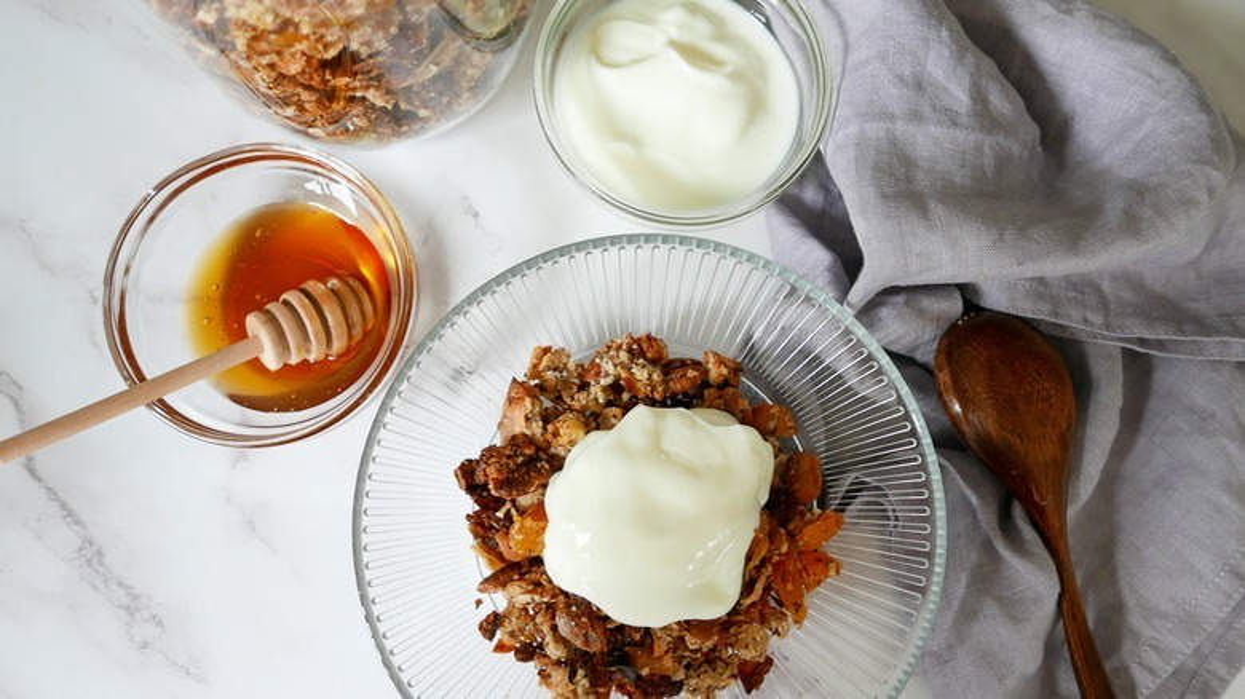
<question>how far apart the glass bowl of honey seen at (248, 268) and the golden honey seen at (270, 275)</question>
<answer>0.3 inches.</answer>
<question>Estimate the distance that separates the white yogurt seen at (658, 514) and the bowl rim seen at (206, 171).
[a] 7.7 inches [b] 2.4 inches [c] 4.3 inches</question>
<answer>a</answer>
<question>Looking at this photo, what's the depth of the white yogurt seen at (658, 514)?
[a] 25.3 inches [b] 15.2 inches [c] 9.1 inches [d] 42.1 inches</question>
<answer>b</answer>
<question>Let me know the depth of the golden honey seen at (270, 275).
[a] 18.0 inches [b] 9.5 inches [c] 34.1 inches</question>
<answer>a</answer>
